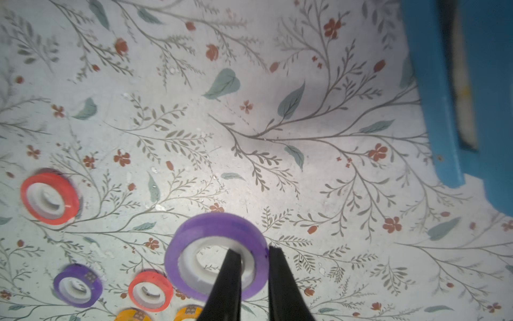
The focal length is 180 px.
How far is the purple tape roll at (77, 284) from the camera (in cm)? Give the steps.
True span ≈ 5.3 cm
Edge pixels: (62, 271), (94, 302)
Span in the image = √((94 - 62)² + (302 - 271)²) = 45 px
Depth = focal length × true span / span in the image = 180 × 5.3 / 45 = 21.2 cm
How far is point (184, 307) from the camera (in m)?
0.231
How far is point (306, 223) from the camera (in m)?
0.189
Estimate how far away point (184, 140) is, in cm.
17.2
